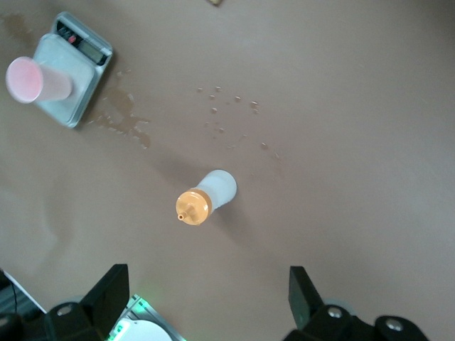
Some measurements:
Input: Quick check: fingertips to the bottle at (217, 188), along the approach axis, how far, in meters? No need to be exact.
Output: 0.31 meters
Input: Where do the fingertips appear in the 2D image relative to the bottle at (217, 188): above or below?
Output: below
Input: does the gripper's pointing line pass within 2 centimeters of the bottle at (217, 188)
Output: yes
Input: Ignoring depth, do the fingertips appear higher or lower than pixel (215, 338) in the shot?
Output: higher
